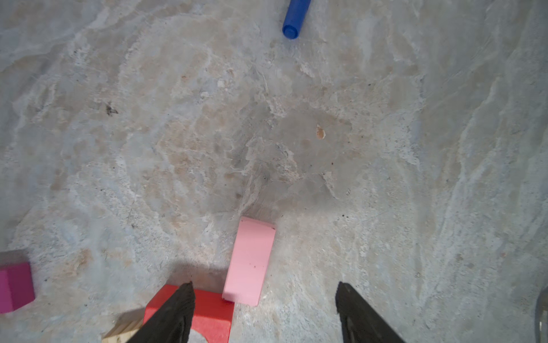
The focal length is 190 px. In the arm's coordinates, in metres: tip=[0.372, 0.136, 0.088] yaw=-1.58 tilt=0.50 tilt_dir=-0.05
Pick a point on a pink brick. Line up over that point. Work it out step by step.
Pink brick: at (252, 261)
Spot straight below the gripper: (260, 256)
Offset right in the image ≈ -0.006 m
Offset up in the image ≈ -0.003 m
Image right, in the arm's axes = (cos(yaw), sin(yaw)) = (cos(-1.58), sin(-1.58)) = (-0.009, -1.000)
Image up, in the arm's axes = (-sin(yaw), cos(yaw)) = (1.000, -0.009)
Move = offset right * image right + offset up * image up = -0.006 * (-0.009, -1.000) + (-0.003) * (1.000, -0.009) = (-0.003, 0.006) m
Target = tip + move = (0.372, 0.136) + (-0.003, 0.006) = (0.369, 0.142) m
Length of the move = sqrt((-0.003)^2 + 0.006^2) = 0.007 m
Lined up before the move (within 0.02 m)? 0.007 < 0.02, so yes
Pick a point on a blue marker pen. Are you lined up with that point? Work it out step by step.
Blue marker pen: at (294, 19)
Spot straight below the gripper: (260, 256)
Offset right in the image ≈ 0.026 m
Offset up in the image ≈ 0.173 m
Image right, in the arm's axes = (cos(yaw), sin(yaw)) = (cos(-1.58), sin(-1.58)) = (-0.009, -1.000)
Image up, in the arm's axes = (-sin(yaw), cos(yaw)) = (1.000, -0.009)
Move = offset right * image right + offset up * image up = 0.026 * (-0.009, -1.000) + 0.173 * (1.000, -0.009) = (0.173, -0.028) m
Target = tip + move = (0.372, 0.136) + (0.173, -0.028) = (0.545, 0.108) m
Length of the move = sqrt(0.173^2 + (-0.028)^2) = 0.175 m
Lined up (within 0.02 m)? 0.175 >= 0.02, so no
